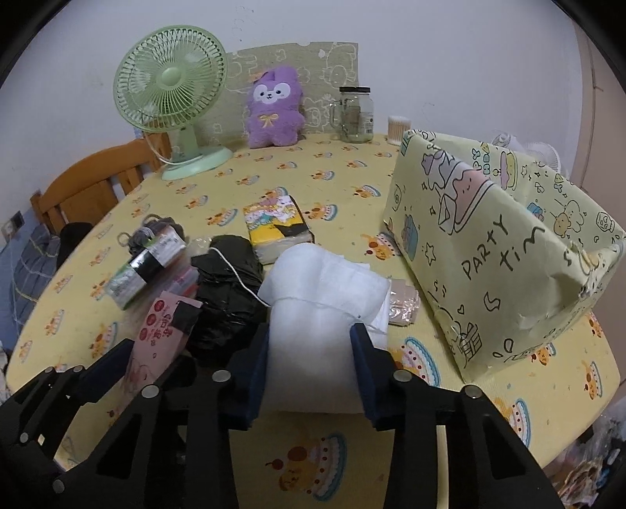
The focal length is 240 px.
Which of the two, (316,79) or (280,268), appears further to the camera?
(316,79)

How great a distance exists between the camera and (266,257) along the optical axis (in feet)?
0.630

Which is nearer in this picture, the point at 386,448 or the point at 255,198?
the point at 386,448

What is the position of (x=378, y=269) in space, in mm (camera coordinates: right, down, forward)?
(54, -1, 188)

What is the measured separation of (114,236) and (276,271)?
0.315 m

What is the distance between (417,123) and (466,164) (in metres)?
0.640

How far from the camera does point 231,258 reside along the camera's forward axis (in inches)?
6.52

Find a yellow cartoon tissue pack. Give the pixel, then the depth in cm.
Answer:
(278, 223), 20.0 cm

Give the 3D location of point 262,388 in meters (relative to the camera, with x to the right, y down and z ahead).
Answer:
(-0.019, 0.046, 0.085)

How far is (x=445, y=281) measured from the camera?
0.124 metres

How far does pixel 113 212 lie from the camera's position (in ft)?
1.117

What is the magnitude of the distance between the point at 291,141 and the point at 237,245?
0.429 metres

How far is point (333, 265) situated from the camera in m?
0.123

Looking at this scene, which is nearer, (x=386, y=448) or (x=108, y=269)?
(x=386, y=448)

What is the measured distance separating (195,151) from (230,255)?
0.429m

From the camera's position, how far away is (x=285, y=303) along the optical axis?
0.360ft

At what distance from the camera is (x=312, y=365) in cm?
9.4

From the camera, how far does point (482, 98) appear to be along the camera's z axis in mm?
463

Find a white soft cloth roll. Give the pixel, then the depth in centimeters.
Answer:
(317, 313), 10.7 centimeters

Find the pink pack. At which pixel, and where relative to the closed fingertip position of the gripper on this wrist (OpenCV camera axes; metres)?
(164, 325), offset (-0.086, -0.004, -0.010)
